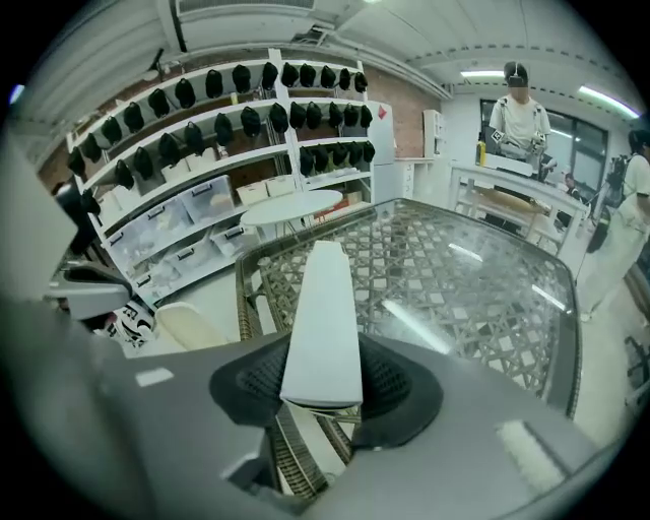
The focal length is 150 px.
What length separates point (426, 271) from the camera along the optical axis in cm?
25.3

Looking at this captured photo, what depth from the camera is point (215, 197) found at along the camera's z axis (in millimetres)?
1016

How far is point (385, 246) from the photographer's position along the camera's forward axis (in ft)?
1.109

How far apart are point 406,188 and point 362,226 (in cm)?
257.7

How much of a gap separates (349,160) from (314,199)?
1.253 meters

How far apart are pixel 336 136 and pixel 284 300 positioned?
7.976 ft

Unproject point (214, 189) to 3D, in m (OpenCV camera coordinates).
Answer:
(-0.894, -0.552, 0.972)

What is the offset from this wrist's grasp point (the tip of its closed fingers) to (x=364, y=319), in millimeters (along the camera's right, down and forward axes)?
(56, 30, 97)

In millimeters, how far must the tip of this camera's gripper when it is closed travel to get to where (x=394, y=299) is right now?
158

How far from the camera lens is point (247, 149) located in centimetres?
143.7

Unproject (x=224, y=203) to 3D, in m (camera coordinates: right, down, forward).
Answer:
(-0.863, -0.467, 1.085)

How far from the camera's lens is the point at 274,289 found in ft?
0.890

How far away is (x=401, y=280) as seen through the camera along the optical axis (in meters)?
0.249

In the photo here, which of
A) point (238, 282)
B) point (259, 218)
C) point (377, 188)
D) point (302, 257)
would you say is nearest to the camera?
point (238, 282)

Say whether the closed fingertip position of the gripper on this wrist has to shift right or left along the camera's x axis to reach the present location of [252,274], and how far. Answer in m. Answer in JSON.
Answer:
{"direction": "left", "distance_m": 0.164}

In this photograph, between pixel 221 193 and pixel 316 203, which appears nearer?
pixel 316 203

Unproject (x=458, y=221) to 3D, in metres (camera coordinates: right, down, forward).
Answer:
(0.383, -0.113, 0.368)

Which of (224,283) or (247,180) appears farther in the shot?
(247,180)

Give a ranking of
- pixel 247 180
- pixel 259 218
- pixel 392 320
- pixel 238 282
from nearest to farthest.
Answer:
pixel 392 320 → pixel 238 282 → pixel 259 218 → pixel 247 180

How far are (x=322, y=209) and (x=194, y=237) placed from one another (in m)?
1.417

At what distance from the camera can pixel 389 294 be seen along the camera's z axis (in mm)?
231

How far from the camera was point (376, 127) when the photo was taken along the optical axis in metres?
1.493

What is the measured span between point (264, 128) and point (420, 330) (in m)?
2.239

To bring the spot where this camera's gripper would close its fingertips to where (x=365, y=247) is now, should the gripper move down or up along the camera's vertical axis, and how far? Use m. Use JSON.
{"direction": "up", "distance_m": 0.082}

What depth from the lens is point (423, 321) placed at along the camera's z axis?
182 millimetres

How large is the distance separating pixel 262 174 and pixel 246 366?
6.869ft

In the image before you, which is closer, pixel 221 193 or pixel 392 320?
pixel 392 320
